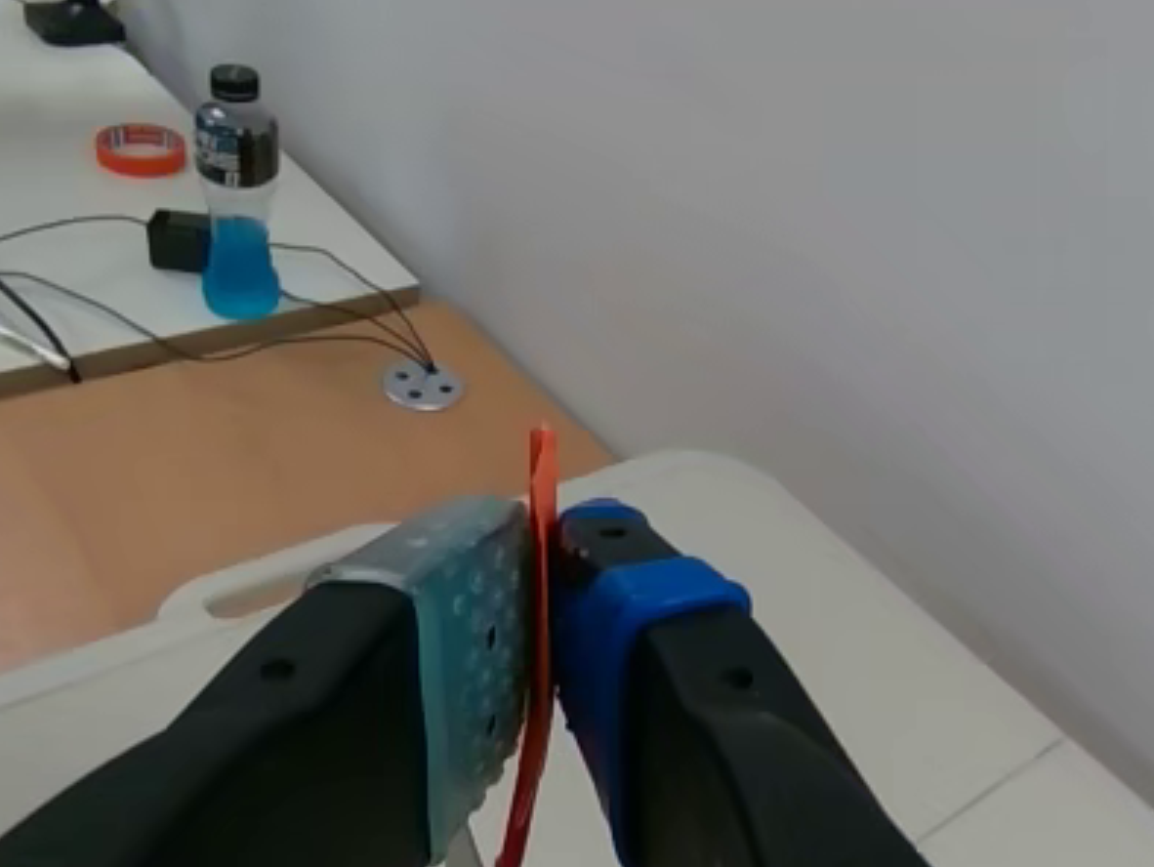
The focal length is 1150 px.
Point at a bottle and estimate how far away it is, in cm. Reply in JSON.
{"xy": [235, 130], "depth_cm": 93.8}
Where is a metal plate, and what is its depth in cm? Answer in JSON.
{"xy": [423, 391], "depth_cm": 104.1}
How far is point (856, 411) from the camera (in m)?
0.806
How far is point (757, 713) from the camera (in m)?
0.085
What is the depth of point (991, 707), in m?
0.581
